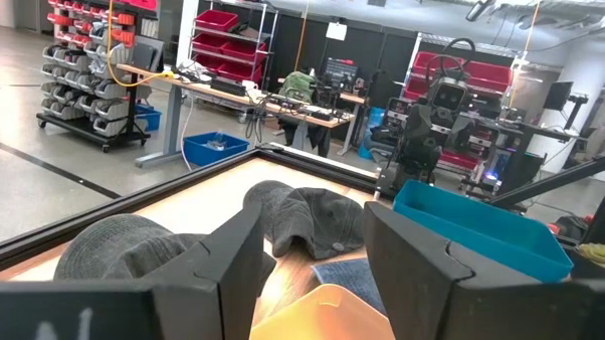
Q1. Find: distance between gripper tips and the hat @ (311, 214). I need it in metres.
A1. 0.382 m

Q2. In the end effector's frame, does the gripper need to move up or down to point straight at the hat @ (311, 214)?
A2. down

